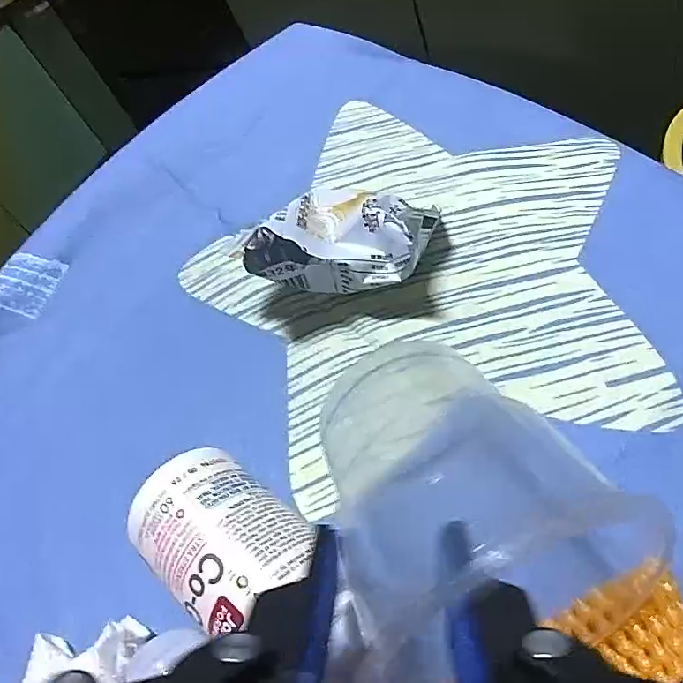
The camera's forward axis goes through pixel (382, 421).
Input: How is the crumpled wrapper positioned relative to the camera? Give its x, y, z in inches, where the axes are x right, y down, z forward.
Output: [-0.6, -2.5, 7.7]
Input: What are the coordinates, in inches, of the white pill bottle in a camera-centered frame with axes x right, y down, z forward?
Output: [-1.8, 1.3, 5.7]
